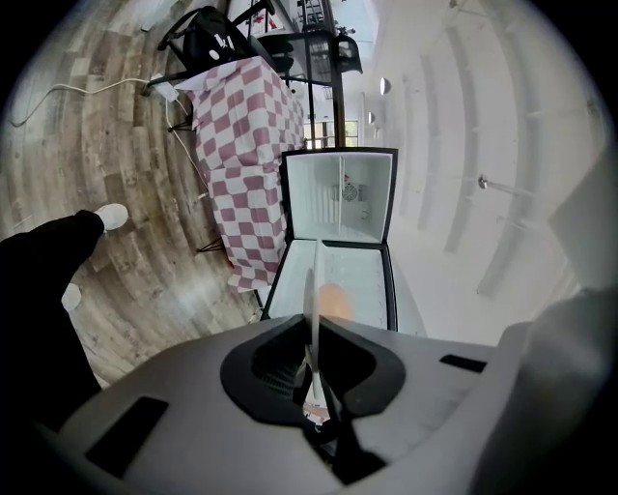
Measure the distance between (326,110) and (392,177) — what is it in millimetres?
1168

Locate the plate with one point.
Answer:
(312, 305)

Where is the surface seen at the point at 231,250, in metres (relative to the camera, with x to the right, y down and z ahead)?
(-0.416, 0.027, 0.727)

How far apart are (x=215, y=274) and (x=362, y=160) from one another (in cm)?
137.6

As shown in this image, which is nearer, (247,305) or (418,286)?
(247,305)

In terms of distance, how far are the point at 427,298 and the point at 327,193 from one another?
85.12 inches

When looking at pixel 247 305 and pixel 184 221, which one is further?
pixel 247 305

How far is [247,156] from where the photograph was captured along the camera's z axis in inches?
18.86

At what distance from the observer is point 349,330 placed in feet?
0.261

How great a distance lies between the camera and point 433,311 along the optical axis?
62.06 inches

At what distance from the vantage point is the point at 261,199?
55.3 cm

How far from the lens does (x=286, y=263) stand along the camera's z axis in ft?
1.831

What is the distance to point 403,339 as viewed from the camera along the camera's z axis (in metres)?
0.061

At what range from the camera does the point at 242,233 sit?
654 mm

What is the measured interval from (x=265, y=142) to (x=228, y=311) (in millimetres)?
1493

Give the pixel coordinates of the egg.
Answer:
[333, 297]

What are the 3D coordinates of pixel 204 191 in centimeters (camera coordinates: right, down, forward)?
(-81.6, -42.1, 95.5)

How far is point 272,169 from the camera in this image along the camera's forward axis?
0.534 meters

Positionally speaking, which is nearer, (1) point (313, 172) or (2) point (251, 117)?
(2) point (251, 117)
